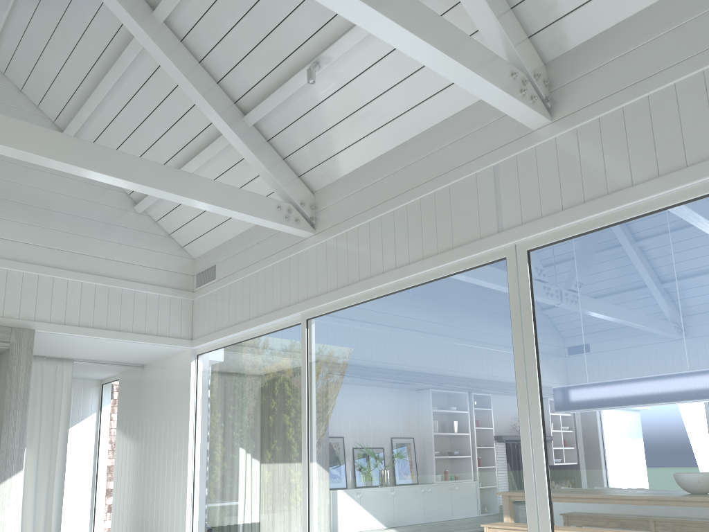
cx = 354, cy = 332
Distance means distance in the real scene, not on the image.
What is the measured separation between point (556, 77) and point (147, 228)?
472cm

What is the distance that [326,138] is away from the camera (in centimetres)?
492

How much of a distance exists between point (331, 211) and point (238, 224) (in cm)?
145

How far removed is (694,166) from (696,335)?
0.83 meters

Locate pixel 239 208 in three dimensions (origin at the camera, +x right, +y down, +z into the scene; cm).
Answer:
(-92, -99, 486)

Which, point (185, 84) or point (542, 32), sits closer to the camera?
point (542, 32)

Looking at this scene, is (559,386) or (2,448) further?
(2,448)

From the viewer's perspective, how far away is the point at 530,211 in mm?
3694

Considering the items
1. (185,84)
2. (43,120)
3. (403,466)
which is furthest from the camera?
(43,120)

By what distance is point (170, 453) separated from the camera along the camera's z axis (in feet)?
22.9

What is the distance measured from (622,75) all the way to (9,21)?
521cm

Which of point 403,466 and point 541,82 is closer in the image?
point 541,82

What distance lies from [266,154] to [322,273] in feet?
3.60

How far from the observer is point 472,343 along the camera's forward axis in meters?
3.95

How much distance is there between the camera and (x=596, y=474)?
10.6ft

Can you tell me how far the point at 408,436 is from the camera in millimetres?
4271

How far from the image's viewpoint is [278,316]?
562 cm

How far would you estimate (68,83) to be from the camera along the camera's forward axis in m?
5.75

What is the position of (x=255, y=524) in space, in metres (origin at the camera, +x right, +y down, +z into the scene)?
(-0.92, 1.77, 5.65)

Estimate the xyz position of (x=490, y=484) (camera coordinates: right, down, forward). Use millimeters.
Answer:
(828, 921, 3713)

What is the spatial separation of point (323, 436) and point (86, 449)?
5.43m

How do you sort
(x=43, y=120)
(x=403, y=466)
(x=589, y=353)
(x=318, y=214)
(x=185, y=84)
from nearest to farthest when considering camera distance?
(x=589, y=353), (x=403, y=466), (x=185, y=84), (x=318, y=214), (x=43, y=120)

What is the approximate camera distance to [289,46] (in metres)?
4.42
